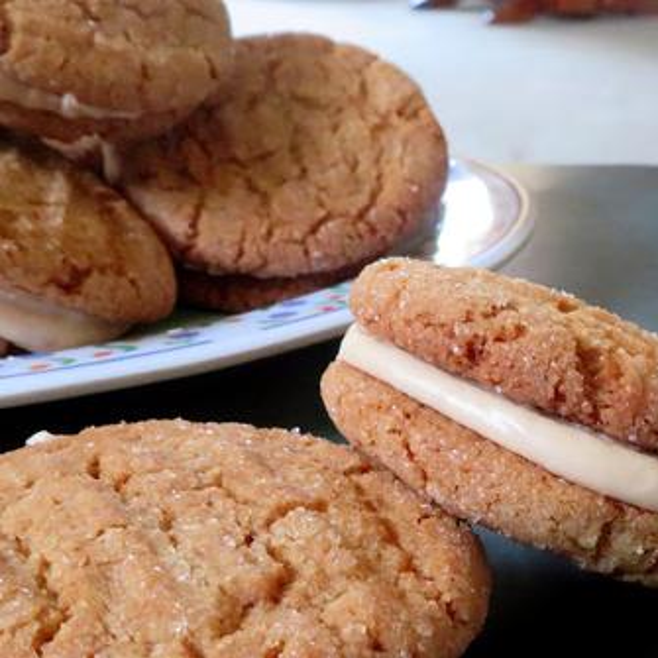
The real-world width of the cookie resting on plate at (289, 171) is close to 0.06 m.
The direct distance between the cream filling layer at (574, 450) and the cookie resting on plate at (289, 171) works out to 0.14 m.
